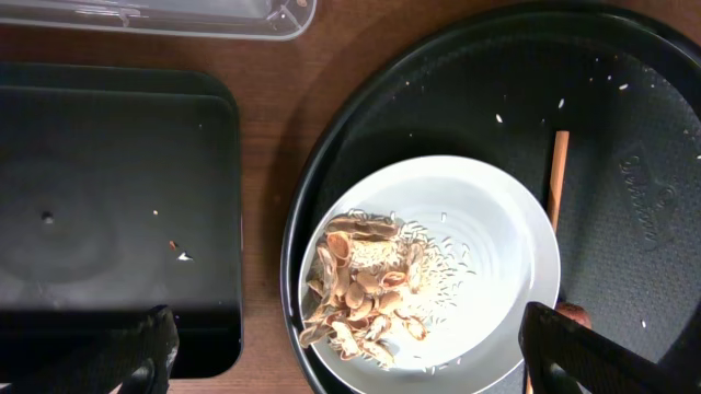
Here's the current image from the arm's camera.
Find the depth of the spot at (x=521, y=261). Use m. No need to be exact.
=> 0.27 m
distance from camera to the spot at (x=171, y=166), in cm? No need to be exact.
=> 24 cm
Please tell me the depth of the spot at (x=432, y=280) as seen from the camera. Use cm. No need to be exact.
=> 26 cm
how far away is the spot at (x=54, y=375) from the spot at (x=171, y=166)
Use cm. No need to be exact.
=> 19 cm
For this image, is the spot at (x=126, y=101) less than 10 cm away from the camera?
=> No
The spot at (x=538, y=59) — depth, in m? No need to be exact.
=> 0.24 m
